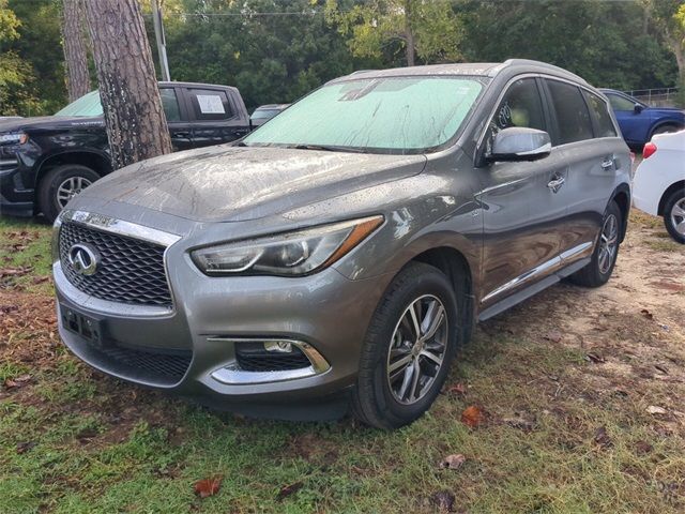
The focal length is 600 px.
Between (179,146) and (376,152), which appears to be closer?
(376,152)

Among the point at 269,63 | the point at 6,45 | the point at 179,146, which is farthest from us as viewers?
the point at 269,63

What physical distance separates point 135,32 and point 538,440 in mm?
3757

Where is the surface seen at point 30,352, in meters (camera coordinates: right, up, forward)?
(-1.83, -0.56, 3.54)

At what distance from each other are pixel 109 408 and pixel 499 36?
33.9m

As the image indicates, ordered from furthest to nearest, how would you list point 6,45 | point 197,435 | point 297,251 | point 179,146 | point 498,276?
1. point 6,45
2. point 179,146
3. point 498,276
4. point 197,435
5. point 297,251

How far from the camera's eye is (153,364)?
8.25ft

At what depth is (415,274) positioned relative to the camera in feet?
8.75

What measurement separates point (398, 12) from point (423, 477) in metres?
25.8

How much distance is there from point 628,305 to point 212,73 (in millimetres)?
33472

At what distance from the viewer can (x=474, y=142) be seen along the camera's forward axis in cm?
313

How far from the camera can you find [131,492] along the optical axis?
93.5 inches

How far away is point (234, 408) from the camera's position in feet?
8.01

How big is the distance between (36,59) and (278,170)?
29.8m

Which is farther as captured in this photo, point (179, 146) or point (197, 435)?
point (179, 146)

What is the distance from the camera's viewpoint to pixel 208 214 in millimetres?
2381

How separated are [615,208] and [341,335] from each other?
3.57 metres

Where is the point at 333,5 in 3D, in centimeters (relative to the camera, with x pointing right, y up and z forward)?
(-41, 1123, 2692)

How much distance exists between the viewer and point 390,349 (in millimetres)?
2592

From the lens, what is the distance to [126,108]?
438 cm

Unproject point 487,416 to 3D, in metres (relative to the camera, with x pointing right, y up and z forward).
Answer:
(0.71, -0.78, 2.96)

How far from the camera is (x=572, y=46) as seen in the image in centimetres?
3272

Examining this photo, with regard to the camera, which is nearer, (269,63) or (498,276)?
(498,276)
